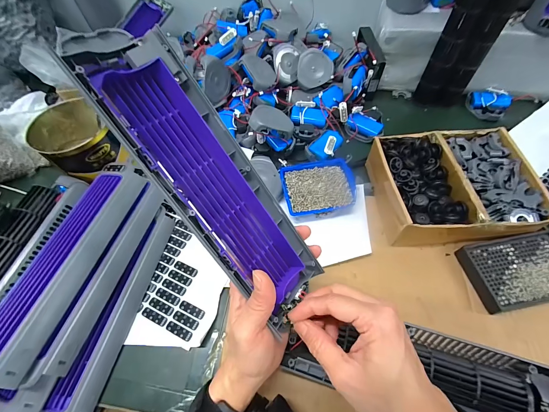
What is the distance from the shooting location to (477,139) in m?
0.424

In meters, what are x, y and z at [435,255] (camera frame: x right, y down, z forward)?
(0.237, 0.072, 0.394)

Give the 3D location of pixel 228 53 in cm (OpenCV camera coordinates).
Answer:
(-8.8, -29.5, 51.5)

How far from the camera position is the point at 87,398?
30.7 centimetres

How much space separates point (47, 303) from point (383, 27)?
0.689 meters

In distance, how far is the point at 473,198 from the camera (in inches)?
14.24

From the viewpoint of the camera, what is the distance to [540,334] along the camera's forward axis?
33.1 cm

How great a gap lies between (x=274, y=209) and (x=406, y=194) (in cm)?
24.5

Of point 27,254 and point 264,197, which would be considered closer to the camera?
point 264,197

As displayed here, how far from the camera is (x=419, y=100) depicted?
0.550m

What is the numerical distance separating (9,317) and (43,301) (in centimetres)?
4.3

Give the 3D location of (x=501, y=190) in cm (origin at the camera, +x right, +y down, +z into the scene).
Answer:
(32.5, -2.2, 38.2)

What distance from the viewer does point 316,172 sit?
43.8 centimetres

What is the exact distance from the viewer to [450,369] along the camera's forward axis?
273 mm

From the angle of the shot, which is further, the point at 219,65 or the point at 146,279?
the point at 219,65

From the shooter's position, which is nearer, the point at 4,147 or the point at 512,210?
the point at 512,210

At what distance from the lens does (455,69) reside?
0.484 metres

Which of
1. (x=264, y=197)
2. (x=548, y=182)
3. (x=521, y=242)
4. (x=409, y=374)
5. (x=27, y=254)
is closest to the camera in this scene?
(x=409, y=374)

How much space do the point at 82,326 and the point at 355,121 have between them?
0.528 m

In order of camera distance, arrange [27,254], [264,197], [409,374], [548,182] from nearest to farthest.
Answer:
1. [409,374]
2. [264,197]
3. [27,254]
4. [548,182]

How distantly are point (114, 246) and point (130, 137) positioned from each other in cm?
22.2

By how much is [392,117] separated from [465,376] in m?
0.454

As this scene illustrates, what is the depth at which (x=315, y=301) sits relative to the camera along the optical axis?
8.97 inches
